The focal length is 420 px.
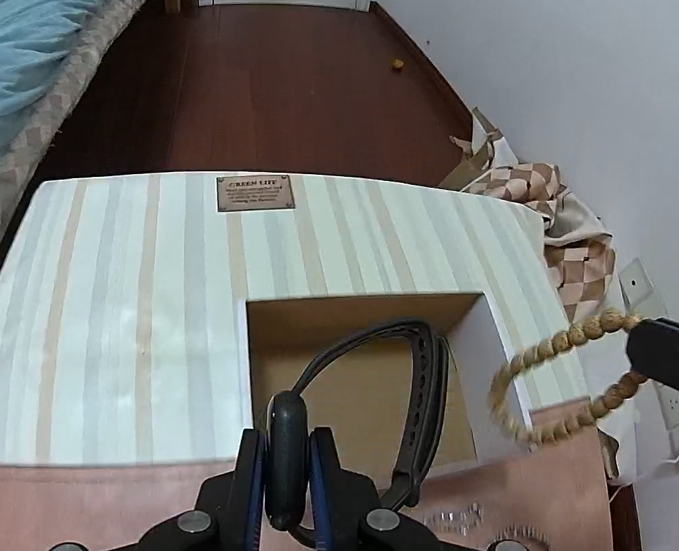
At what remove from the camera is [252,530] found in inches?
2.84

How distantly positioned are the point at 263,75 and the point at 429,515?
148.0cm

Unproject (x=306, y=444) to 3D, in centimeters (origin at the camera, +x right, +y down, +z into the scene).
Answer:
(-0.8, 4.4, 10.3)

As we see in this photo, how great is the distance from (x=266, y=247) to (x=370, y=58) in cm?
157.5

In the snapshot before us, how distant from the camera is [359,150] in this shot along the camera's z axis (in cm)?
120.3

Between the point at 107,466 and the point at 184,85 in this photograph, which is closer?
the point at 107,466

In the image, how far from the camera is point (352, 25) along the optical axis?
6.090 ft

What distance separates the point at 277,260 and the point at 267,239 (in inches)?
0.93

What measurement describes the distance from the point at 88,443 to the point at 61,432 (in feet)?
0.078

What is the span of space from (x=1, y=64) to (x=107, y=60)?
1304 mm

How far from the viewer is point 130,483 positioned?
0.228m

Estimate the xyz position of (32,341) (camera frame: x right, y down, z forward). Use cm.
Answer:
(-24.5, 4.7, 26.7)

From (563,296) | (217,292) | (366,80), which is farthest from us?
(366,80)

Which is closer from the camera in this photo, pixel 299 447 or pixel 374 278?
pixel 299 447

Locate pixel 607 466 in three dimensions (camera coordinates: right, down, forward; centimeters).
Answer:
(50.5, 32.0, 59.2)

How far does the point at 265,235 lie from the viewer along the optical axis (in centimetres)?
37.1

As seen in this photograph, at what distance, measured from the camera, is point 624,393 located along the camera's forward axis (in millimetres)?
127

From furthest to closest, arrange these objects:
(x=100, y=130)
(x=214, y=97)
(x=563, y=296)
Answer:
(x=214, y=97)
(x=100, y=130)
(x=563, y=296)

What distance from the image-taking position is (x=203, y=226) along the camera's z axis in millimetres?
365

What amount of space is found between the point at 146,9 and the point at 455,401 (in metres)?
2.353

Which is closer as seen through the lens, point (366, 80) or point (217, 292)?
point (217, 292)

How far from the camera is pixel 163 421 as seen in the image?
0.849 feet

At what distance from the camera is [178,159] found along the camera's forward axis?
1.048 m
